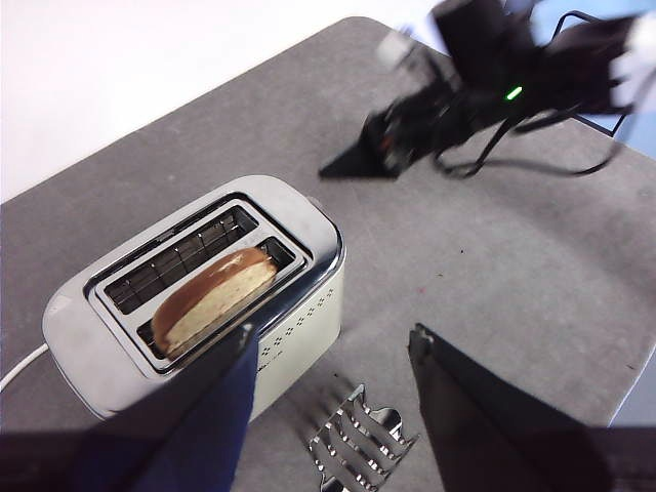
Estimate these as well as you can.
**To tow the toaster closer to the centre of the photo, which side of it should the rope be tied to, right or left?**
Right

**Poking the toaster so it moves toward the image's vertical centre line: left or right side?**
Left

